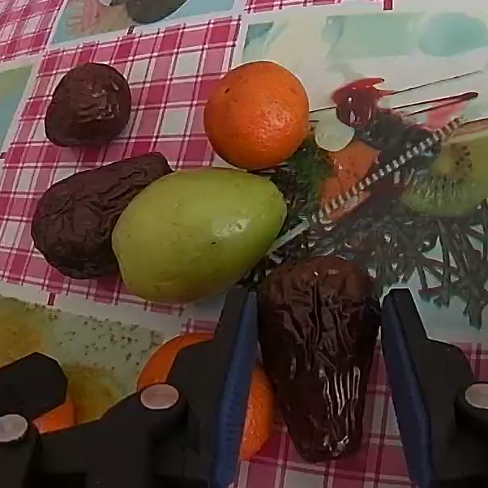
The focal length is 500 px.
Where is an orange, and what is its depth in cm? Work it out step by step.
Position in the image: (256, 114)
Opposite edges: (214, 86), (300, 146)
Size in pixels = √((300 − 214)² + (146 − 86)²) = 105 px
Physical size ≈ 3.2 cm
Distance = focal length × physical size ÷ size in pixels = 500 × 3.2 ÷ 105 = 15.2 cm
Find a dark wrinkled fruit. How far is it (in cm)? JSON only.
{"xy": [317, 349], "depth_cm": 11.0}
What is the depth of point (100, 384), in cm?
14.6
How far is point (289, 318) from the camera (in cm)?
11.2
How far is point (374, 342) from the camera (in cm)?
11.8
